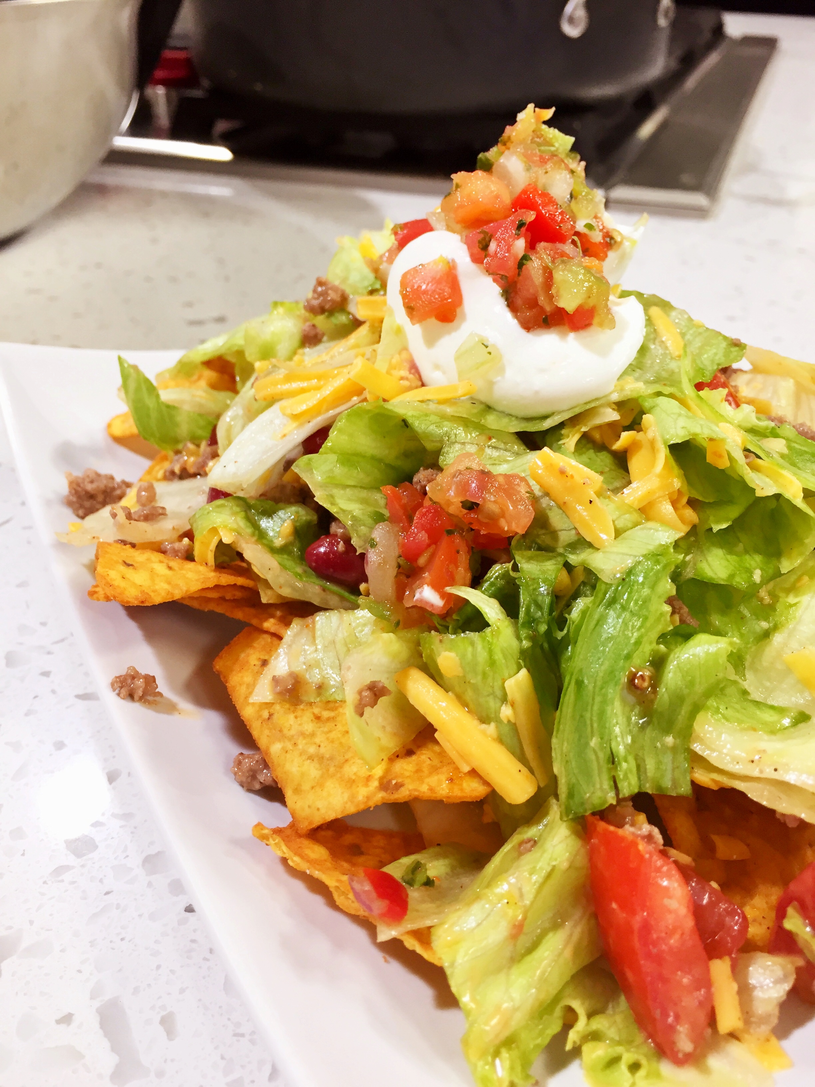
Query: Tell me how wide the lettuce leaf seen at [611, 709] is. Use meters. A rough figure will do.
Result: 0.02 meters
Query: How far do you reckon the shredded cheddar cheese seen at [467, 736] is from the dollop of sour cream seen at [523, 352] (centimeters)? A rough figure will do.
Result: 7 centimeters
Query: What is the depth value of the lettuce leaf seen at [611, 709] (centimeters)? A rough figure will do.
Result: 19 centimeters
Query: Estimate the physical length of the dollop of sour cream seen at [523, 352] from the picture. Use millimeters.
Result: 45 millimeters
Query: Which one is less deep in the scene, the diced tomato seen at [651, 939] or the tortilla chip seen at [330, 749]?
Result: the diced tomato
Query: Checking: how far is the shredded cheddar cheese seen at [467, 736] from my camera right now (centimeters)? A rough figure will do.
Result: 20 centimeters
